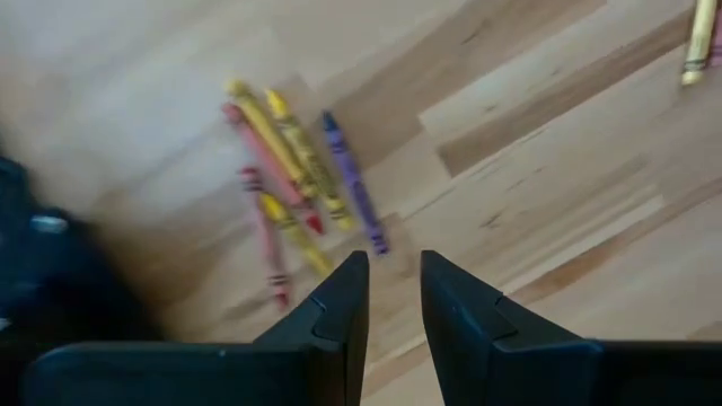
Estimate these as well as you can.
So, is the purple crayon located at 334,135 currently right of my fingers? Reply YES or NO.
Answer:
NO
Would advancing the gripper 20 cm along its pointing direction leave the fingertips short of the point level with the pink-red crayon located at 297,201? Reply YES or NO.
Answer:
NO
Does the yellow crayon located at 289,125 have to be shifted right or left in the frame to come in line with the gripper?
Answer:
right
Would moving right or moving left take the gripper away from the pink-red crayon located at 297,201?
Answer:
right
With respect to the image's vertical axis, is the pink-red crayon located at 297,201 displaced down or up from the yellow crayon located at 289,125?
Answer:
down
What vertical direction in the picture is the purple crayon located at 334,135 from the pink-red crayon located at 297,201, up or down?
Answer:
up
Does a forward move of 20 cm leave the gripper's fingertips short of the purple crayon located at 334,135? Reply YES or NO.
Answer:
NO
